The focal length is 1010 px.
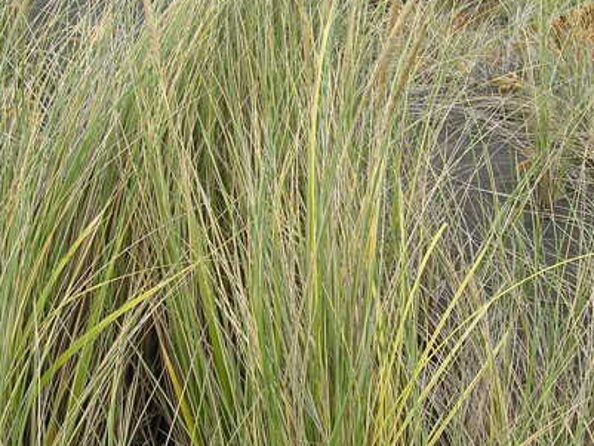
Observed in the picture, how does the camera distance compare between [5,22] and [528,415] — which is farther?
[5,22]

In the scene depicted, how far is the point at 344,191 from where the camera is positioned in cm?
179

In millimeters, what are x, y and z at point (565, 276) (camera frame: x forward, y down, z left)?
(2239, 119, -600)

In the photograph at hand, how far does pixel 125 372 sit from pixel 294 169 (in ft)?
1.58

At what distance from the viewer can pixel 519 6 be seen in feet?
11.8

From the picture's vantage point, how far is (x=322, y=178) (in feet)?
5.59

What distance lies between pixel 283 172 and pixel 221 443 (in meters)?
0.48

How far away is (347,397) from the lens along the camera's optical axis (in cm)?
144

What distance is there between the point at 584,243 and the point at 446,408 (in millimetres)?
817

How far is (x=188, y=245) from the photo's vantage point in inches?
71.0

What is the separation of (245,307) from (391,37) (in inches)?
18.2

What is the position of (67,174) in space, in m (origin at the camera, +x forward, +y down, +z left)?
(1.85, -0.09, 0.42)

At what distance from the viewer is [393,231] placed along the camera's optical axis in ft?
5.99

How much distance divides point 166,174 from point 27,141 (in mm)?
258

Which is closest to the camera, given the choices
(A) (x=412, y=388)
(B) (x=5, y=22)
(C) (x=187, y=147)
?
(A) (x=412, y=388)

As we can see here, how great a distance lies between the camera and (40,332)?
1.59 m

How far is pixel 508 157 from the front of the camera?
2.89 metres

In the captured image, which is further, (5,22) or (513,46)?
(513,46)

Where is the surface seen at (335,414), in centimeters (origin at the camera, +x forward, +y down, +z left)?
(151, 29, -6)

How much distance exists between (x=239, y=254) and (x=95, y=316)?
0.40 metres

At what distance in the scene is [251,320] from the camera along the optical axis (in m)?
1.54

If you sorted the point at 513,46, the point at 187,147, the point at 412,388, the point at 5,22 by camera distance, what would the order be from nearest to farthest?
1. the point at 412,388
2. the point at 187,147
3. the point at 5,22
4. the point at 513,46

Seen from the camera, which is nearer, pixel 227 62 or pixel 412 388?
pixel 412 388
